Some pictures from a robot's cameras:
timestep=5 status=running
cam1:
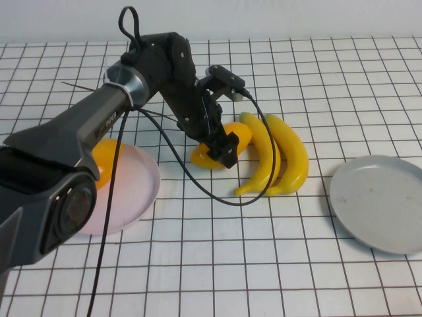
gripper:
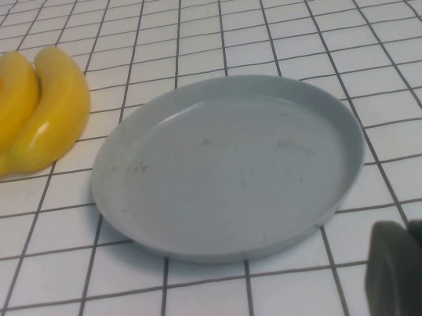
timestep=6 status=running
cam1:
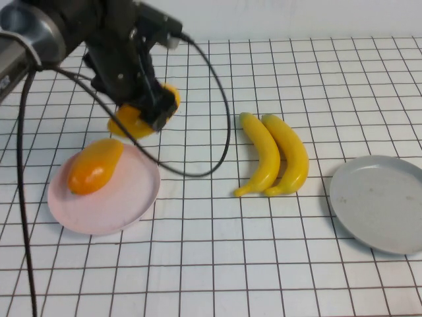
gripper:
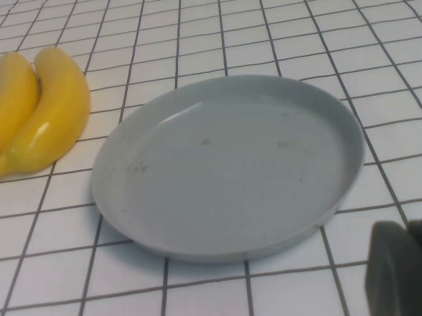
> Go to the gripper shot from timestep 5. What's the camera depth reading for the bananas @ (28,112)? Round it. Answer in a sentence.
Seen from the camera, the bananas @ (28,112) lies at a depth of 42 cm.
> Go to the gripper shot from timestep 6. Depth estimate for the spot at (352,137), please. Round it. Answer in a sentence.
In camera coordinates, the spot at (352,137) has a depth of 34 cm.
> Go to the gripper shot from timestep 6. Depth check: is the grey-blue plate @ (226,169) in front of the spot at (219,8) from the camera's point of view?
Yes.
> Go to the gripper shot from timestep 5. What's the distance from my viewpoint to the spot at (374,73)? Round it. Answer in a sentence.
From the lens, the spot at (374,73) is about 41 cm away.
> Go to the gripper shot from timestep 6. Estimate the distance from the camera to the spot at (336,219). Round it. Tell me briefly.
The spot at (336,219) is at a depth of 30 cm.
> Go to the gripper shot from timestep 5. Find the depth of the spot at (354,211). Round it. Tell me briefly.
The spot at (354,211) sits 30 cm from the camera.
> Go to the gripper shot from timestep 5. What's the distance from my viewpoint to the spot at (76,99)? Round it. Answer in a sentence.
The estimated depth of the spot at (76,99) from the camera is 42 cm.
